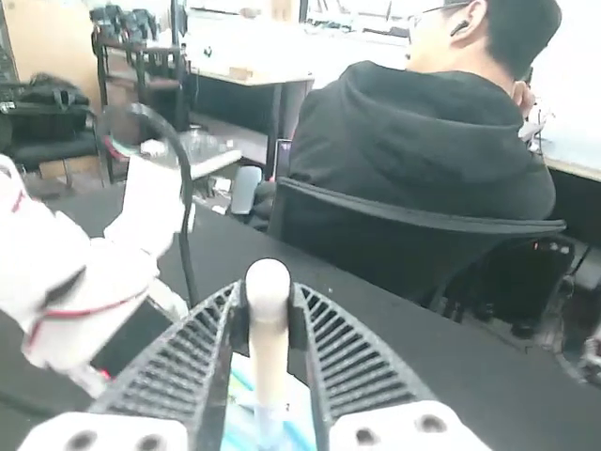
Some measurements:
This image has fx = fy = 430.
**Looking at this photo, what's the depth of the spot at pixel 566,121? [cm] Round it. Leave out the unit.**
170

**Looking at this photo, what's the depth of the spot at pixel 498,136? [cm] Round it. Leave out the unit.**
59

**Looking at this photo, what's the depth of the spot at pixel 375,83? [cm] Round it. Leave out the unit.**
63

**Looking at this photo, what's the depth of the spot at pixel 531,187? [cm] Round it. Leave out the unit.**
64

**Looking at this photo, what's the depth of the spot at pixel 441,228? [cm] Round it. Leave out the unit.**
59

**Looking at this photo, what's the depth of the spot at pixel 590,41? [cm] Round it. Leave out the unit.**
159

